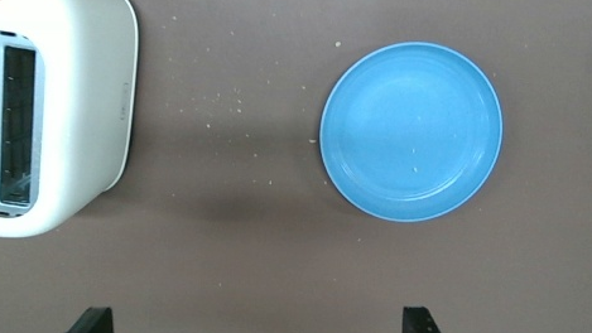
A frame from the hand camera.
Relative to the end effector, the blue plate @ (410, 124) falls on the right.
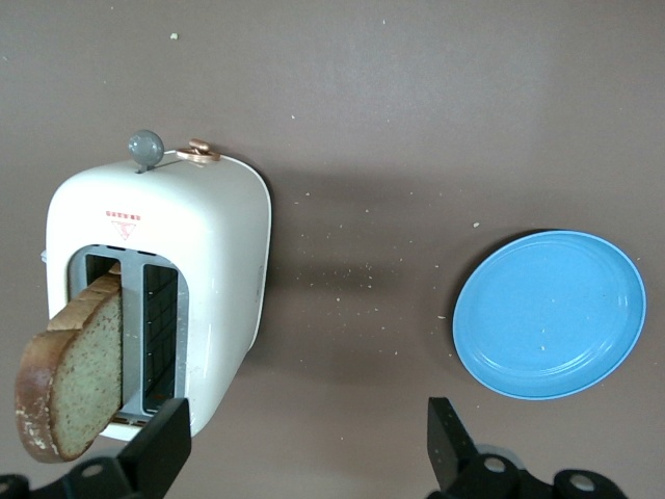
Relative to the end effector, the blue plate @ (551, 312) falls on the right.
